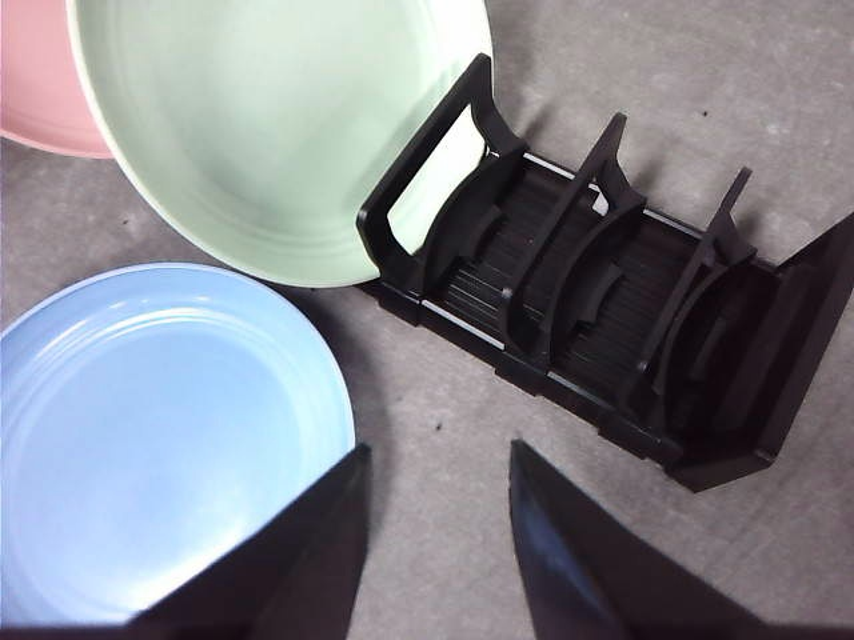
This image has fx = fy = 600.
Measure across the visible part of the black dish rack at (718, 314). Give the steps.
Real span: about 18.1 cm
Edge pixels: (384, 177), (814, 371)
Apparent span = sqrt((814 - 384)^2 + (371 - 177)^2) = 472 px
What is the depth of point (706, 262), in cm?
29.3
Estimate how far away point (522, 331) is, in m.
0.272
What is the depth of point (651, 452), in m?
0.275
